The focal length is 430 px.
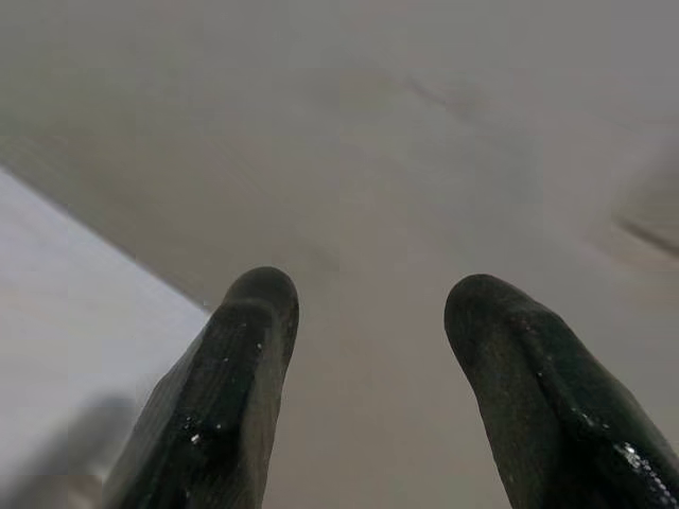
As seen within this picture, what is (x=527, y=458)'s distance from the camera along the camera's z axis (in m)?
0.067

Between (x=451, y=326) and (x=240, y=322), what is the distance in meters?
0.052

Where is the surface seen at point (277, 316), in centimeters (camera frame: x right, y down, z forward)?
(-1.2, 1.1, 7.7)

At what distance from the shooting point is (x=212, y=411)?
0.190 feet

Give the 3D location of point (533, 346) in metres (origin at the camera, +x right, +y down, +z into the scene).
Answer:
(0.030, 0.015, 0.068)

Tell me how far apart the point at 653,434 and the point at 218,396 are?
0.193 ft

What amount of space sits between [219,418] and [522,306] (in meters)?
0.054

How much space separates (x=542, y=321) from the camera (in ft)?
0.235

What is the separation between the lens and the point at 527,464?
6.7 cm

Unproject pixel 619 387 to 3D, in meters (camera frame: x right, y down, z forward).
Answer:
(0.040, 0.019, 0.062)

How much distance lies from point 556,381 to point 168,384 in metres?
0.056

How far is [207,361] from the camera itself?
63mm

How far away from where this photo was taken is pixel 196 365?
6.3 centimetres

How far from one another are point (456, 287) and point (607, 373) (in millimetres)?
39

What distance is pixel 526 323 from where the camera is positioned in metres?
0.072

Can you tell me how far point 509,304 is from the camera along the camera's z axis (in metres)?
0.079

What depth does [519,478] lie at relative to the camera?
0.229 ft
